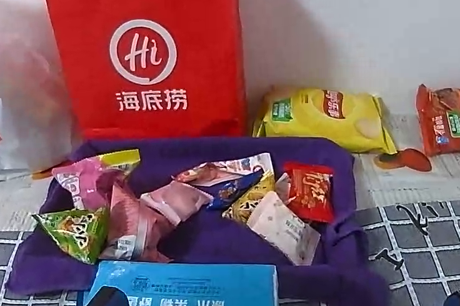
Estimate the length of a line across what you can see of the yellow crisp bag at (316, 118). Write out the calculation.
Real size ≈ 17.8 cm
Edge pixels: (259, 113), (388, 126)
Size in the image = √((388 − 259)² + (126 − 113)²) = 130 px
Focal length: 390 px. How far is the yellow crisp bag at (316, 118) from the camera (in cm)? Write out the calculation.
Depth = focal length × real size ÷ size in the image = 390 × 17.8 ÷ 130 = 53.4 cm
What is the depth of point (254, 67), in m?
0.541
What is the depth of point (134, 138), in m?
0.480
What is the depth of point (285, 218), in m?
0.357
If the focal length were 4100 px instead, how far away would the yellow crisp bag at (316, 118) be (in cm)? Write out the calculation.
Depth = focal length × real size ÷ size in the image = 4100 × 17.8 ÷ 130 = 561.4 cm
